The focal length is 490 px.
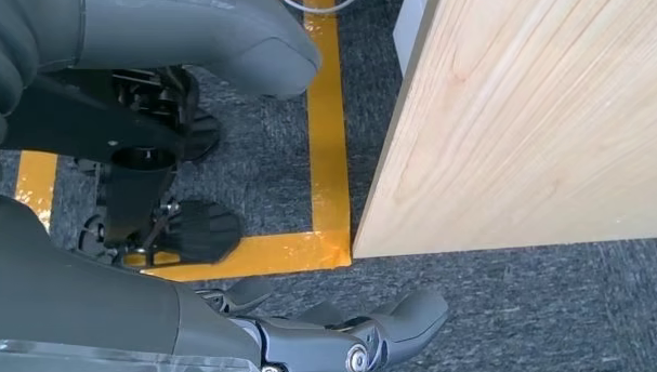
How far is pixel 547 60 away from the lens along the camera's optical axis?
0.893ft

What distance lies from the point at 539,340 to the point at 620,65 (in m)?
0.54

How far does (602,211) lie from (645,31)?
400mm

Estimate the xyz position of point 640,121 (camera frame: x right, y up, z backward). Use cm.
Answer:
(23.5, 4.9, -36.4)

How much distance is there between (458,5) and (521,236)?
1.761 ft

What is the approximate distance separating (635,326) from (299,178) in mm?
557

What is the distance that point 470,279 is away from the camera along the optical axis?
73.9 cm

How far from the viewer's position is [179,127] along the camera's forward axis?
35.2 cm

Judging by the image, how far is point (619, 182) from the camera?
49.5 cm

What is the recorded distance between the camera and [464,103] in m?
0.31

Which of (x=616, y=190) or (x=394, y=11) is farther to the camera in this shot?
(x=394, y=11)

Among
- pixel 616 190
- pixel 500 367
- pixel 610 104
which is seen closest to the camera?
pixel 610 104

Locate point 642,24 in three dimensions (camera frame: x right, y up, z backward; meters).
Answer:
(0.163, 0.084, -0.249)

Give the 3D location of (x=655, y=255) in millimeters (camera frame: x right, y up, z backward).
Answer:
(514, -110, -762)

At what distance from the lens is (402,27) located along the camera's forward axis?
82.4 cm

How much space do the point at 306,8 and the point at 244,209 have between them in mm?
397

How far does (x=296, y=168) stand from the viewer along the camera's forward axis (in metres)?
0.79

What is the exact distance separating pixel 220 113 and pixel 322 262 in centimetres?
30.4

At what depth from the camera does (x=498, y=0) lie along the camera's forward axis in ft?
0.72

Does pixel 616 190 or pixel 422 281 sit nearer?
pixel 616 190

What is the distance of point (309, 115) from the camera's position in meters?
0.82

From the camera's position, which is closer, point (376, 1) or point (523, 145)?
point (523, 145)

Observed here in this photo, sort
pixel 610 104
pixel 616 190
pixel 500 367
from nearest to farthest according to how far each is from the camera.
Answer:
pixel 610 104
pixel 616 190
pixel 500 367
